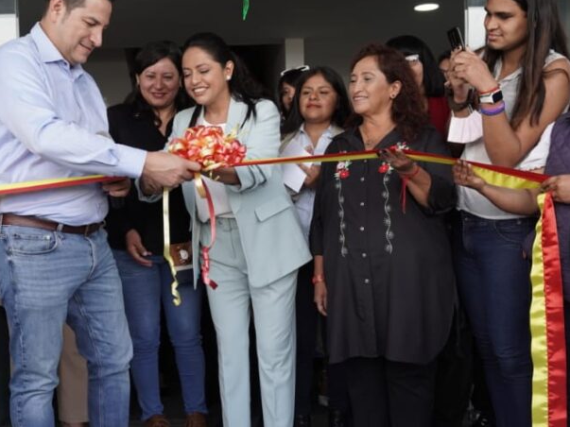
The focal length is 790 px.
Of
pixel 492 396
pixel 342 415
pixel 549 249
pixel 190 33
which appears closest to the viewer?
pixel 549 249

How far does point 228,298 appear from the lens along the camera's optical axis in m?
3.60

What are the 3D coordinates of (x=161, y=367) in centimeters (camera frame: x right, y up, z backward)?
(-87, -109, -551)

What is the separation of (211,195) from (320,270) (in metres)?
0.61

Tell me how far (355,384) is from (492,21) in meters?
1.56

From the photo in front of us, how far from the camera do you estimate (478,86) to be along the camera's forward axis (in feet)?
9.79

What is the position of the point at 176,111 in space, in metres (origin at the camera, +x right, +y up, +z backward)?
(-0.58, 0.54, -4.22)

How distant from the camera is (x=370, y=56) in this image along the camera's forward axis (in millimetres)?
3302

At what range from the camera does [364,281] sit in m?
3.23

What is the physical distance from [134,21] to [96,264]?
7.14 meters

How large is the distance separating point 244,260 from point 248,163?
523 mm

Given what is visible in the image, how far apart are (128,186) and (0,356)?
1.98 meters

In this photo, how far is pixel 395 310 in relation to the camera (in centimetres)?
317

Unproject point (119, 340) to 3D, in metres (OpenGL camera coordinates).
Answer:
(-0.68, -0.52, -3.20)

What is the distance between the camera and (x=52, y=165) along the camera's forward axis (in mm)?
2921

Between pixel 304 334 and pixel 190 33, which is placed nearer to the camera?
pixel 304 334

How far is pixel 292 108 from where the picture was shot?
4.52 meters

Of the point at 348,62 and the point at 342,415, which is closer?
the point at 342,415

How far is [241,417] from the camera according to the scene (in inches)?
143

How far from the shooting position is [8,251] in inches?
112

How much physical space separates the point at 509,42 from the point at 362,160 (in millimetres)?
724

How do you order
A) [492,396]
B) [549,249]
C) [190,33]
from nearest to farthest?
1. [549,249]
2. [492,396]
3. [190,33]
